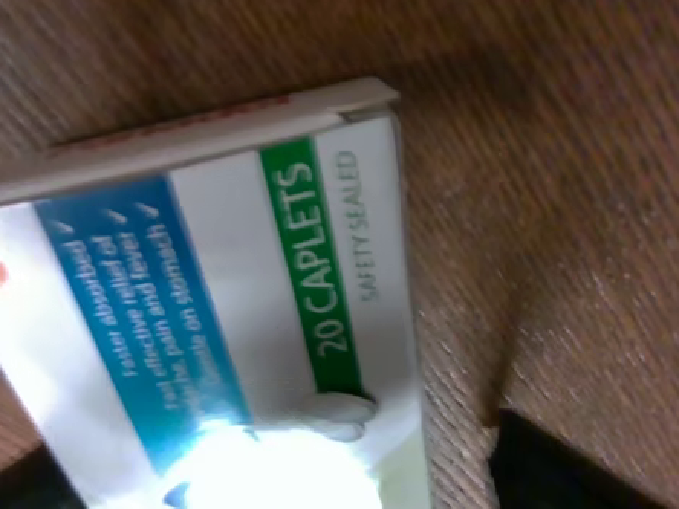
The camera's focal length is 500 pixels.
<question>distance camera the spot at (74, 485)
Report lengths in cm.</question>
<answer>6.4 cm</answer>
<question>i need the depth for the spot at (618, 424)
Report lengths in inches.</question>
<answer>4.3 in</answer>
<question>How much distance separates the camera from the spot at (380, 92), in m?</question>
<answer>0.071 m</answer>
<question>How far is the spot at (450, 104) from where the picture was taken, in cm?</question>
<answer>7.7 cm</answer>
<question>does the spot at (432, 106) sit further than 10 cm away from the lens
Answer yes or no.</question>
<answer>no</answer>
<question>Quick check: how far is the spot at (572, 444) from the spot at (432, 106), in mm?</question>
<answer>81 mm</answer>
